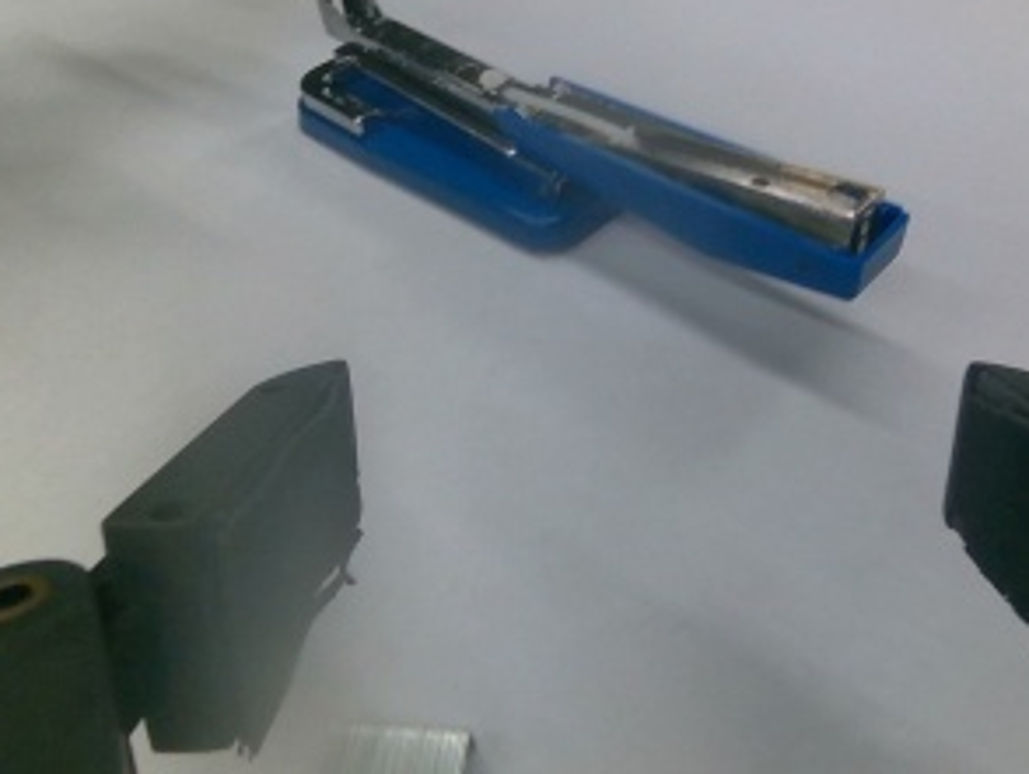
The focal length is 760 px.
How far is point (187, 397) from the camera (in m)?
0.191
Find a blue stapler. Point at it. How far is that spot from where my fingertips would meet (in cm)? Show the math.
Where the fingertips would meet: at (643, 397), depth: about 11.2 cm
Blue stapler: at (540, 155), depth: about 21.1 cm
Ahead = object depth - fingertip depth = 21.1 - 11.2 = 9.9 cm
Right of the fingertips: about -2.1 cm
Down from the fingertips: about -6.1 cm
Straight-line distance = sqrt(ahead^2 + right^2 + down^2) = sqrt(9.9^2 + (-2.1)^2 + (-6.1)^2) = 11.8 cm
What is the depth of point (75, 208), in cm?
25.4
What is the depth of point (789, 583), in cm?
14.6
